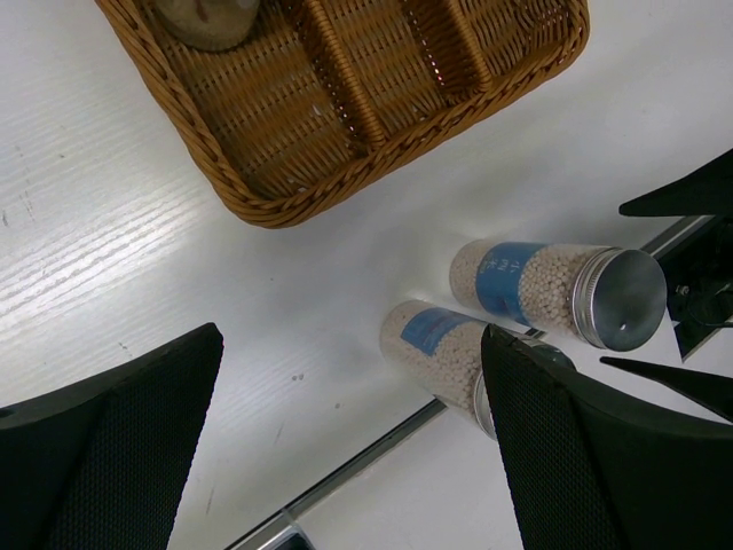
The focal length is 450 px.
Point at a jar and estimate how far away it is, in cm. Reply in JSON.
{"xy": [599, 295], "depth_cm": 23.8}
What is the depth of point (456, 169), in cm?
36.6
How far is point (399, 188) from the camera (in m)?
0.351
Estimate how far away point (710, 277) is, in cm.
46.8
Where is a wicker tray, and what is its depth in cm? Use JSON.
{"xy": [339, 91], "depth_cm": 29.3}
